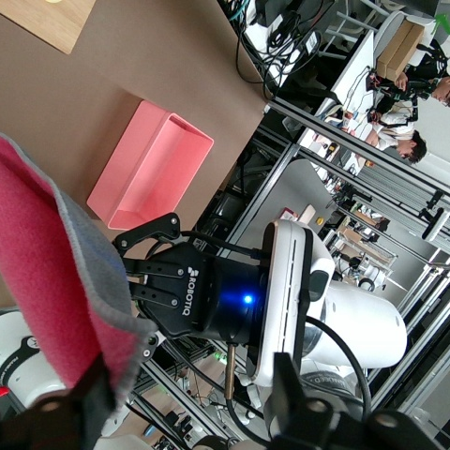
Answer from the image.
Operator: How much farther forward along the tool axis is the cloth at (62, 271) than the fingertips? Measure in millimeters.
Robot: 19 mm
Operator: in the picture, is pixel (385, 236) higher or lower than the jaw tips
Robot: higher
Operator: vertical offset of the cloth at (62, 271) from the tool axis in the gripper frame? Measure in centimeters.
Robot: 4.0 cm up
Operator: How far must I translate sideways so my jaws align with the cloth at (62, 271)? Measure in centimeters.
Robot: 6.7 cm to the left
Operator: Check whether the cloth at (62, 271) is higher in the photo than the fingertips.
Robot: yes
